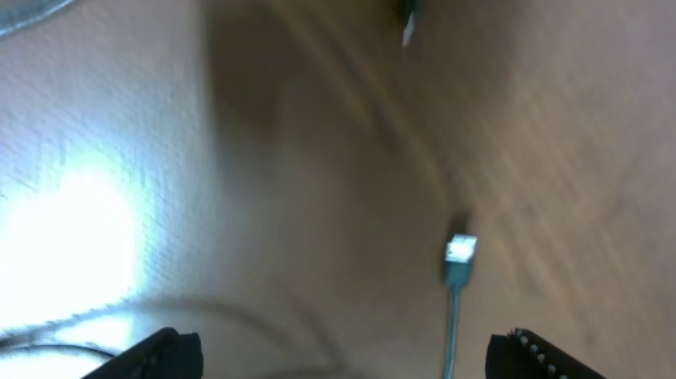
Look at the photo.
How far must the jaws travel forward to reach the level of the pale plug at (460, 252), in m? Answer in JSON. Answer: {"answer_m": 0.118}
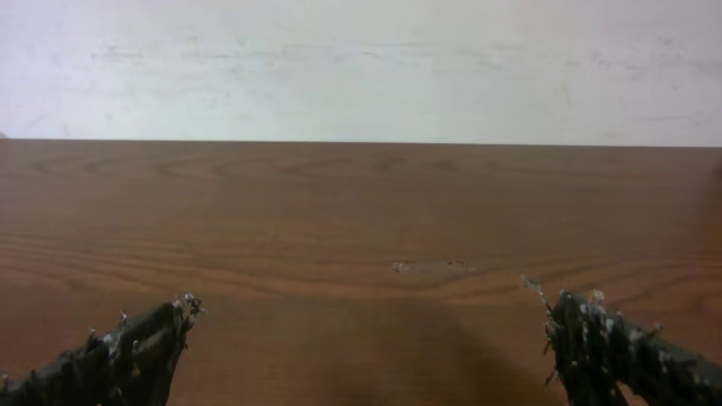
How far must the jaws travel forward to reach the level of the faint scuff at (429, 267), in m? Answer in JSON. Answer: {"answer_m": 0.226}
